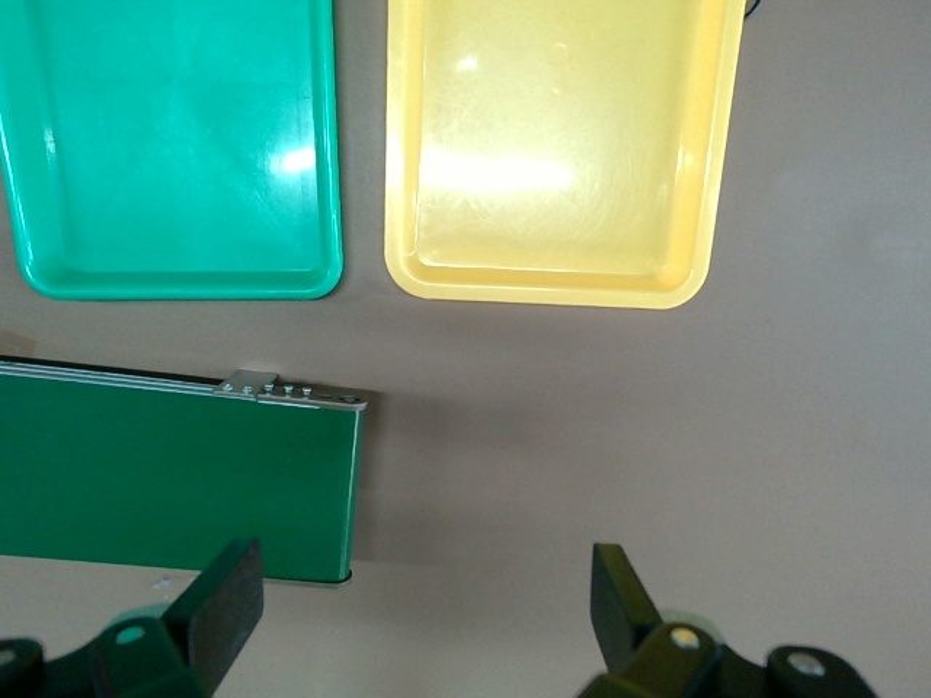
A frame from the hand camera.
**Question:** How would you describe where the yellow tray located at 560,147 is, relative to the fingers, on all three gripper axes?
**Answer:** Right: 3.5 inches; up: 7.5 inches; forward: 12.6 inches

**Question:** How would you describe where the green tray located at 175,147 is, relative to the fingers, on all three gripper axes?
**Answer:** Left: 8.7 inches; up: 7.4 inches; forward: 12.2 inches

